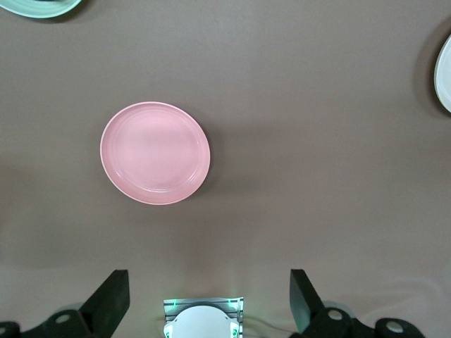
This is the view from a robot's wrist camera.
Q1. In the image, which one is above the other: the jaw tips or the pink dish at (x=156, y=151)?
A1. The pink dish at (x=156, y=151).

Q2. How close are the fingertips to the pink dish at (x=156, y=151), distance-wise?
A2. Around 38.5 cm.

